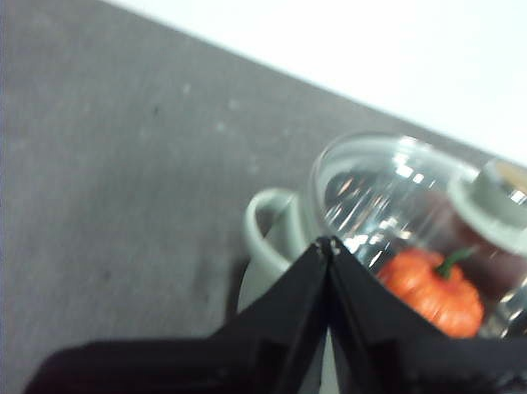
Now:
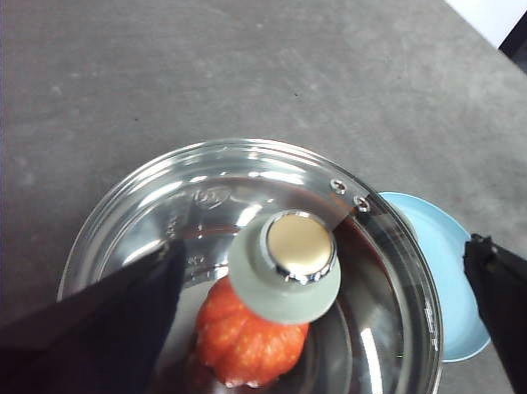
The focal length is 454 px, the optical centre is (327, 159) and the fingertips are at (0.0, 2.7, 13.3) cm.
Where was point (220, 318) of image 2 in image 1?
[403, 268]
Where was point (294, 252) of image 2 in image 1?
[522, 184]
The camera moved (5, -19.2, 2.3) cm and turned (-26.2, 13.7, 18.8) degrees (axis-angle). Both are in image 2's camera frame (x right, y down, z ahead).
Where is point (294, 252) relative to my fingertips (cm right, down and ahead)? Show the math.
Same point in image 1: (522, 184)
Lens distortion: small
Without the rotation = (522, 184) rotated by (26.2, -13.7, -18.8) degrees = (380, -77)
Disparity in y = -77 - 252 = -329 px
Pixels from centre = -77 - 159 = -236 px
Depth = (focal length * move down - pixels from centre * move ahead) / disparity = (454 * (-19.2) - (-236) * 2.3) / (-329) = (-8716.8 - (-542.8)) / (-329) = -8174 / (-329) = 24.8 cm
Right of the camera = (x - centre x) * depth / focal length = (294 - 327) * 24.8 / 454 = -1.8 cm
Down from the camera = (y - centre y) * depth / focal length = (252 - 159) * 24.8 / 454 = 5.1 cm
From the fingertips = (right, down, depth) - fingertips = (-1.8, 5.1, 24.8) - (0.0, 2.7, 13.3) = (-1.8, 2.4, 11.5) cm
Between the fingers? no
